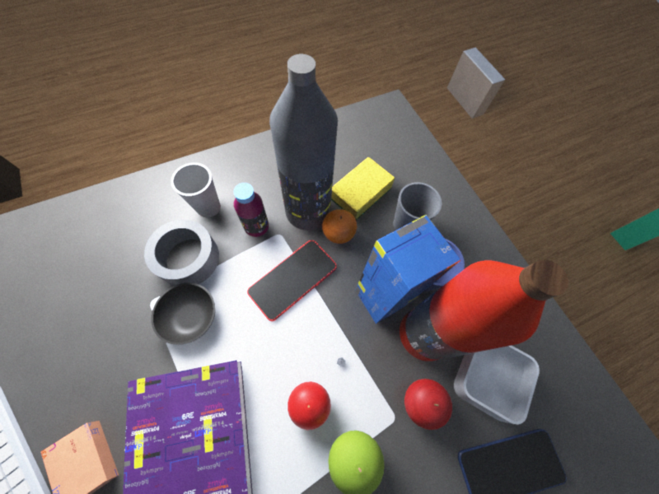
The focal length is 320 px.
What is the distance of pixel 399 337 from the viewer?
1.750 ft

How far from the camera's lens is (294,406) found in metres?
0.439

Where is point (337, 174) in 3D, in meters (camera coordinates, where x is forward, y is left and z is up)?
(0.660, -0.016, 0.151)

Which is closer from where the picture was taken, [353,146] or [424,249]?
[424,249]

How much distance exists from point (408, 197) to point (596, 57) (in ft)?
7.607

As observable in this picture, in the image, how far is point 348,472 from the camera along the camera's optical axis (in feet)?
1.308

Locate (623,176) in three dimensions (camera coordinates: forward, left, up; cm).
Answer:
(160.5, -148.4, 35.6)

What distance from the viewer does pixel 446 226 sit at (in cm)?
62.2

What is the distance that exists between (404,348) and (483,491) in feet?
0.699

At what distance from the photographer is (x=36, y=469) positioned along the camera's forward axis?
43.7 centimetres

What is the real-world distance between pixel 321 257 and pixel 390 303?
0.622ft

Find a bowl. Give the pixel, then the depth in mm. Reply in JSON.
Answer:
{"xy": [183, 314], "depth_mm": 530}

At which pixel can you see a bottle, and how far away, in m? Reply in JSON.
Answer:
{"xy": [304, 145], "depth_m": 0.391}

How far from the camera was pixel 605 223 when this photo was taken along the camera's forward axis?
1490mm

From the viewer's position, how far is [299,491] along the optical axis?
17.49 inches

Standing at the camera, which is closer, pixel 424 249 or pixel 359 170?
pixel 424 249

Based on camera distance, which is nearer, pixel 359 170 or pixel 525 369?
pixel 525 369

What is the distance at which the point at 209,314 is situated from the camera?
0.526 m

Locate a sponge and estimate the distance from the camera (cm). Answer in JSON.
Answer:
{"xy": [362, 188], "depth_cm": 60.3}

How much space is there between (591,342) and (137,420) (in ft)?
5.114
